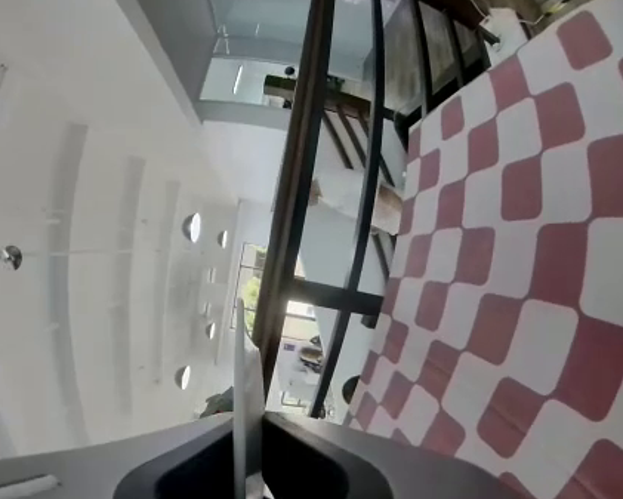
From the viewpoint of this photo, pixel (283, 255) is 54.5 centimetres away.
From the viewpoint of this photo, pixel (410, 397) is 34.1 centimetres away.
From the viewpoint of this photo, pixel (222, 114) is 290.4 centimetres away.
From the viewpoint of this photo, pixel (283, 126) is 307.7 centimetres away.
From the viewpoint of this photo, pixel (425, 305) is 39.2 centimetres away.
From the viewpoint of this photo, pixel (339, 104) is 214.5 centimetres away.
